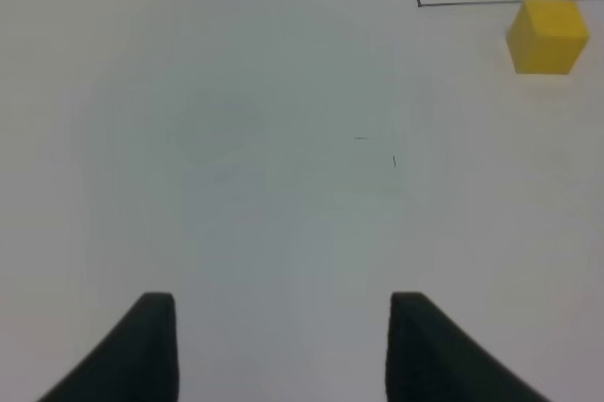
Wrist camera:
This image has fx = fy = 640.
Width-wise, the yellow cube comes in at 5 cm.
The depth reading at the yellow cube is 39 cm.
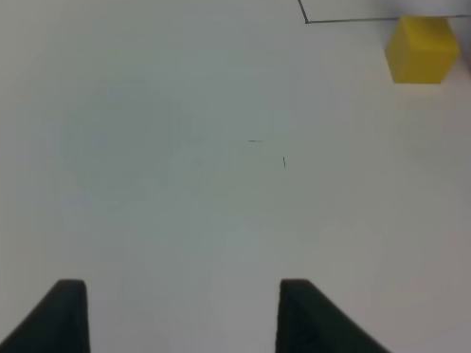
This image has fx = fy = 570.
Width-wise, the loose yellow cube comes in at 5 cm.
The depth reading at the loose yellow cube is 39 cm.
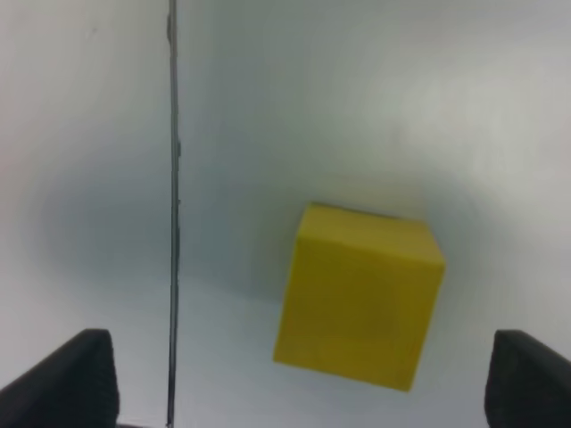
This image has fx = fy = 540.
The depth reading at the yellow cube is 15 cm.
